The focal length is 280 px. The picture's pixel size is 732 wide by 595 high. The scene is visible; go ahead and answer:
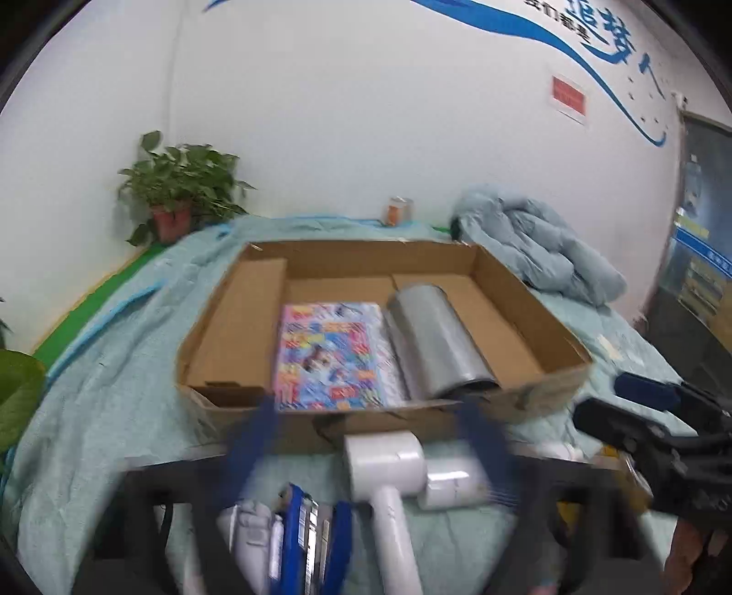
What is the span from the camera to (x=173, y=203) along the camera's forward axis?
661 millimetres

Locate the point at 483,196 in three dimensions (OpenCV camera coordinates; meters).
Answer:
(0.306, -0.314, 0.640)

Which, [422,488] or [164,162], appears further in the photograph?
[164,162]

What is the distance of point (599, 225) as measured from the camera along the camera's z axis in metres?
1.12

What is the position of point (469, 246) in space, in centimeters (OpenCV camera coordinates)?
(20.8, -14.2, 52.8)

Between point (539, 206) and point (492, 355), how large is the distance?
1.642 feet

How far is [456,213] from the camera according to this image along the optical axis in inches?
27.69

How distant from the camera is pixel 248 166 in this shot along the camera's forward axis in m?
0.84

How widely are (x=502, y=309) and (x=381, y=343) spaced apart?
0.26 m

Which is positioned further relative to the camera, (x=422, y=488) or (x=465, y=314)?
(x=465, y=314)

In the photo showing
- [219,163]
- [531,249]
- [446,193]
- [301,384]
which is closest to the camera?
[301,384]

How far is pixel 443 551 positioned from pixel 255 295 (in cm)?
34.9

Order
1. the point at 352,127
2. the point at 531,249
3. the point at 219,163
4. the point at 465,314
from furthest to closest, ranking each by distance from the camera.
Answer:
the point at 352,127, the point at 219,163, the point at 531,249, the point at 465,314

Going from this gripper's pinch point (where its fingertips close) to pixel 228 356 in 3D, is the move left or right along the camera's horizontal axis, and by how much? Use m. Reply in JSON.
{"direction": "left", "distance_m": 0.135}

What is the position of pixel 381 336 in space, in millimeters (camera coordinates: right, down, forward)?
(18, 23, 339)

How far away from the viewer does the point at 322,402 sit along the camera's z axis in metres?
0.25

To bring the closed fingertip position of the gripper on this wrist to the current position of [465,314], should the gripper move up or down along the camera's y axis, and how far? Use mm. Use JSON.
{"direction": "up", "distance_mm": 40}

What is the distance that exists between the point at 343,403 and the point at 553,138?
1384 millimetres

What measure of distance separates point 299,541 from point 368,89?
1.12 metres

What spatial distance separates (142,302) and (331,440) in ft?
1.44

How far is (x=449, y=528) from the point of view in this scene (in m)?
0.18

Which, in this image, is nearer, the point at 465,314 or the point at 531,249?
the point at 465,314

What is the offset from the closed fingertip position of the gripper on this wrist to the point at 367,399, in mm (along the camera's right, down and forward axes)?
(1, 43, 130)

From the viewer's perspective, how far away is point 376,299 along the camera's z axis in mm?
481

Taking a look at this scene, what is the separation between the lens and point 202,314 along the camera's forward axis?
28.6cm

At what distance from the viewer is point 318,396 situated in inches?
10.13

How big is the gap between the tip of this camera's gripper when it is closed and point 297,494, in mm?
106
